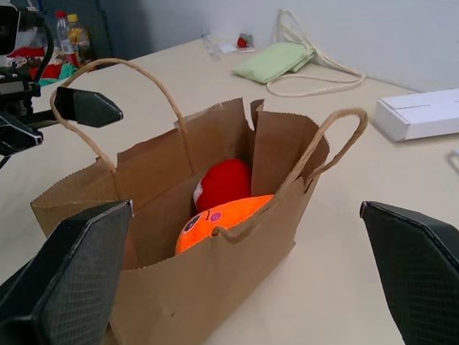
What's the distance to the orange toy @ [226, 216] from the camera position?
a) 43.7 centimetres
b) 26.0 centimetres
b)
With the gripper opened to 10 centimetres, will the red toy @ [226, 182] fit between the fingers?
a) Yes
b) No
a)
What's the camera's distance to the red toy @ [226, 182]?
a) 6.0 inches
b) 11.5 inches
b)
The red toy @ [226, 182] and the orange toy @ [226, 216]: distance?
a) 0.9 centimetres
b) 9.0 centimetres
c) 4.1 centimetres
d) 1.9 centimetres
c)
